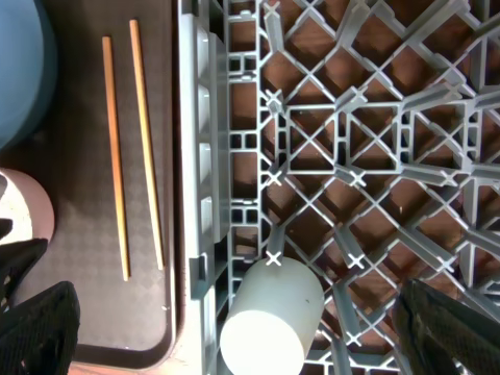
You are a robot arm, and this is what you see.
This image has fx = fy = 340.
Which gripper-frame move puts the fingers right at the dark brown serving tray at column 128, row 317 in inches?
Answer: 4.3 in left; 7.9 in down; 7.5 in forward
